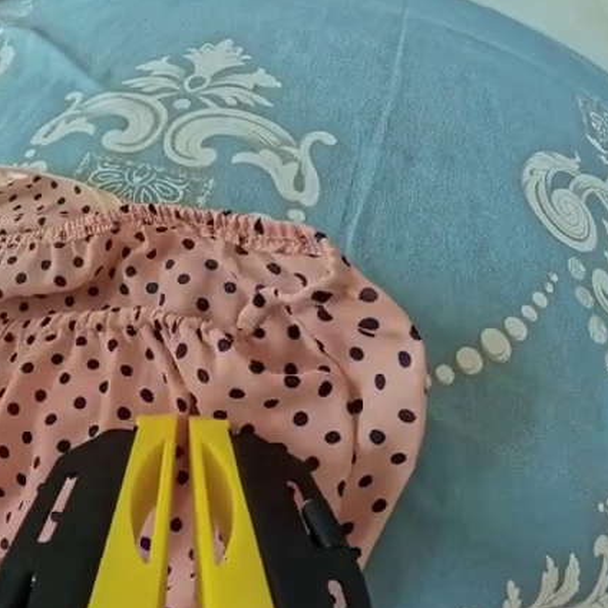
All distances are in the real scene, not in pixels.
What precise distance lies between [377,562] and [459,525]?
0.187 feet

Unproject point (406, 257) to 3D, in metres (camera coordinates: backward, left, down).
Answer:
(-0.305, -0.075, -0.036)

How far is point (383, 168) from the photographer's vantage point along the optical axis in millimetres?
344

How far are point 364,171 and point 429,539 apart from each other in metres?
0.276

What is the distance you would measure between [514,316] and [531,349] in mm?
26

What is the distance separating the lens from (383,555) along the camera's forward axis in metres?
0.208

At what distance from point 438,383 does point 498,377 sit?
0.046m

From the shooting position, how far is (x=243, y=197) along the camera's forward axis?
12.61 inches

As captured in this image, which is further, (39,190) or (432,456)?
(39,190)

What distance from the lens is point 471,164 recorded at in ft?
1.172

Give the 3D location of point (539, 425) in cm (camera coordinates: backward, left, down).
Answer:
(-25.4, -16.7, 6.9)

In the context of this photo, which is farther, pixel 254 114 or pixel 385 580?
pixel 254 114

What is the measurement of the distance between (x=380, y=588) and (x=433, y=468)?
0.261ft

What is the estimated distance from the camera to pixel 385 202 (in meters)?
0.327

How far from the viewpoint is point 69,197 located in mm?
297

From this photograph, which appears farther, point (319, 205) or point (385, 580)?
point (319, 205)

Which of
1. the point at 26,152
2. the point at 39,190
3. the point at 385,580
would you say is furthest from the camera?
the point at 26,152

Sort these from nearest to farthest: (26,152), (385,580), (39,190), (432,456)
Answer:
(385,580), (432,456), (39,190), (26,152)

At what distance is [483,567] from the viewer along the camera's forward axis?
20.8cm

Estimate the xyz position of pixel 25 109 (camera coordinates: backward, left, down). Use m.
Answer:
(-0.386, 0.297, -0.256)

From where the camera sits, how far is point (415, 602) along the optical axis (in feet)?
0.642

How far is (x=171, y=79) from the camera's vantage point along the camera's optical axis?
0.393 meters

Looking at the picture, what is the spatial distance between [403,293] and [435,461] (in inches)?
4.52
